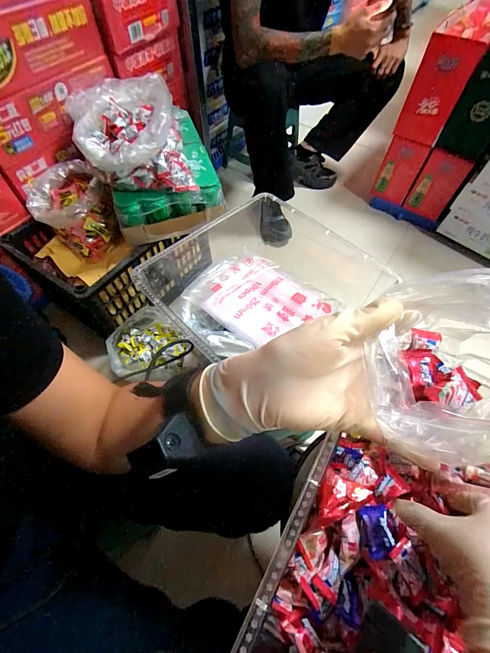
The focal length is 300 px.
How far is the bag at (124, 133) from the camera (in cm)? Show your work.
Edges: (68, 98), (198, 189)
Real span: about 35.4 cm
Span in pixels = sqrt((198 - 68)^2 + (189 - 98)^2) = 159 px
Distance from the camera = focal length * real span / span in pixels = 300 * 35.4 / 159 = 66.8 cm
